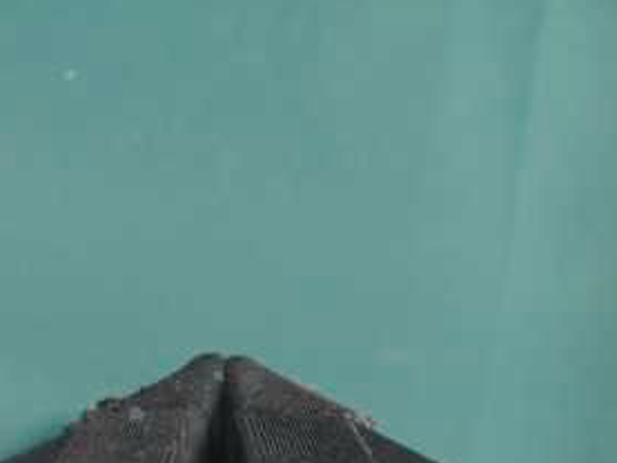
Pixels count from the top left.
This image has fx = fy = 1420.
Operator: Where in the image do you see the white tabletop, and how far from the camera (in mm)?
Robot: I don't see any white tabletop in this image.
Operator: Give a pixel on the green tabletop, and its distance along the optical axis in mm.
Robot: [185, 81], 356 mm
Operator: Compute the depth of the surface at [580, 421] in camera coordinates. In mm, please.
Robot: 380 mm
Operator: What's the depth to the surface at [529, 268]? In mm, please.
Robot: 373 mm
